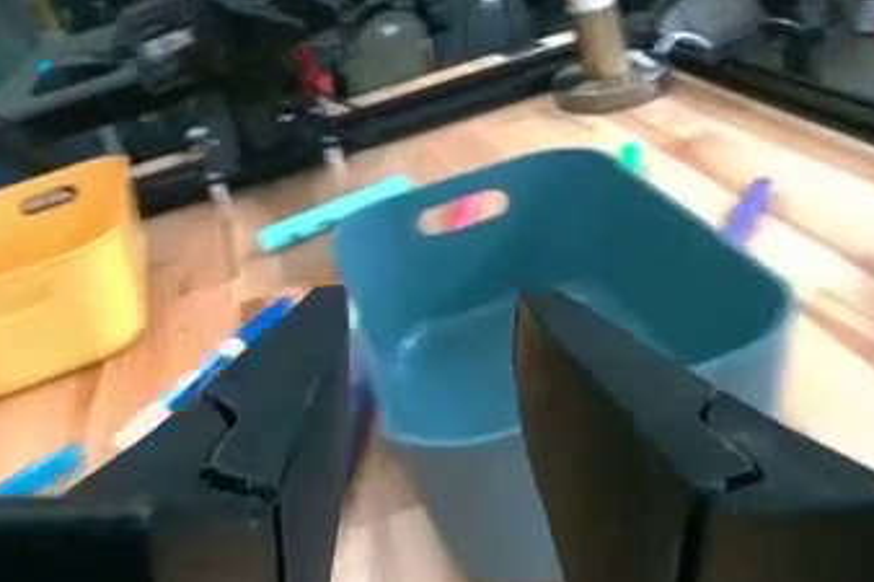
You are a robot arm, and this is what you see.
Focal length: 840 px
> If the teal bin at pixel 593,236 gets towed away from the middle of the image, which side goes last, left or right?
Left.
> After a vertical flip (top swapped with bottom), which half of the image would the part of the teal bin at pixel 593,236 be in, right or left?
Right.
